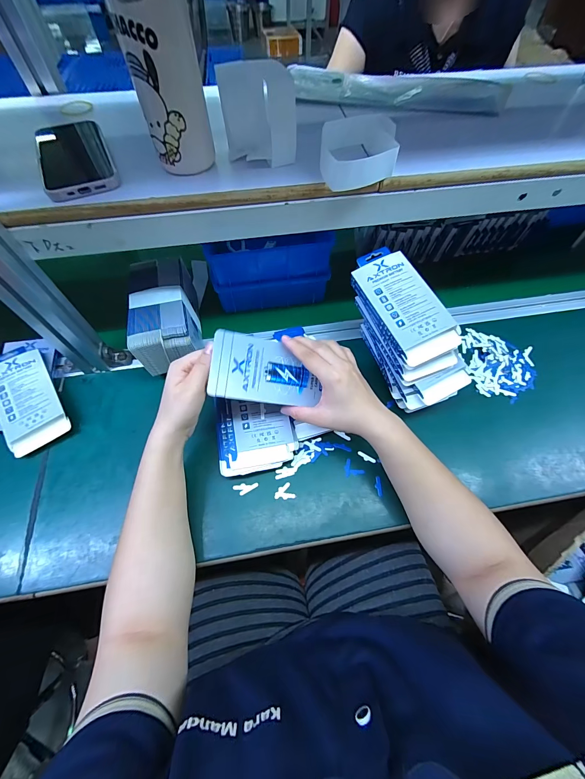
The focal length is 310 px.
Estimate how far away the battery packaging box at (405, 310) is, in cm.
41.4
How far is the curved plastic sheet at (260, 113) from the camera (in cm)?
32.7
